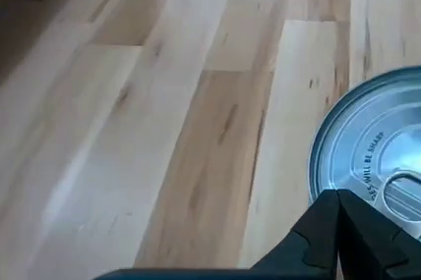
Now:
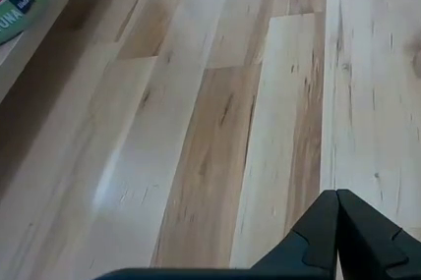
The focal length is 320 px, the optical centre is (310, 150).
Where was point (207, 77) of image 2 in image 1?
[204, 79]
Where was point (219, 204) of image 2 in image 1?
[214, 248]
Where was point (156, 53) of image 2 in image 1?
[142, 43]
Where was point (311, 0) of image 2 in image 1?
[333, 7]
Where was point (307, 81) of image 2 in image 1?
[328, 100]
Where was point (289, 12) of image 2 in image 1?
[307, 17]
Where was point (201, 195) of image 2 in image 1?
[190, 232]
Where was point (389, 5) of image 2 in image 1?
[420, 24]
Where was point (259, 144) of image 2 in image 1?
[268, 172]
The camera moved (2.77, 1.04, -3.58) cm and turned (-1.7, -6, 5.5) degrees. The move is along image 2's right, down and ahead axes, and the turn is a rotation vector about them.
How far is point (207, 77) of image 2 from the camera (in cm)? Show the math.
Match in image 1: (204, 79)
Lens distortion: small
Without the rotation = (204, 79) rotated by (1.7, 6, -5.5) degrees = (233, 80)
Shift in x = 233 - 207 = 26 px
Pixels from centre = 233 - 310 = -77 px
Depth = (focal length * move right - pixels from centre * move ahead) / shift = (320 * 2.77 - (-77) * (-3.58)) / 26 = (886.4 - 275.66) / 26 = 610.74 / 26 = 23.5 cm
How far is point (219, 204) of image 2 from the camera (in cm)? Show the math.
Match in image 1: (214, 248)
Lens distortion: small
Without the rotation = (214, 248) rotated by (1.7, 6, -5.5) degrees = (259, 242)
Shift in x = 259 - 219 = 40 px
Pixels from centre = 259 - 310 = -51 px
Depth = (focal length * move right - pixels from centre * move ahead) / shift = (320 * 2.77 - (-51) * (-3.58)) / 40 = (886.4 - 182.58) / 40 = 703.82 / 40 = 17.6 cm
